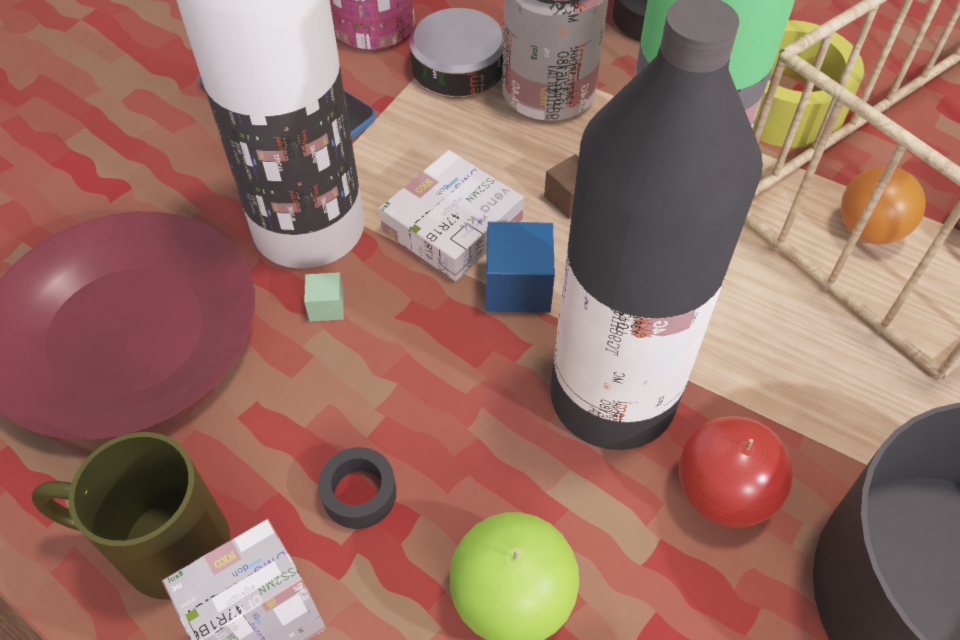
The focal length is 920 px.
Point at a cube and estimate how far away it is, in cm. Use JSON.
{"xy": [324, 296], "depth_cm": 65.6}
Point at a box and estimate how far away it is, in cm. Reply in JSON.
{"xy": [245, 592], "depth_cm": 47.0}
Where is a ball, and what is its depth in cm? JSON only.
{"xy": [890, 209], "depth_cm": 66.9}
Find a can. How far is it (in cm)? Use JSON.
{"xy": [457, 52], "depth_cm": 78.7}
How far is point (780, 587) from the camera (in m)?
0.563
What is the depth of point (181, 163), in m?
0.763
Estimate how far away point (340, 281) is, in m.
0.671
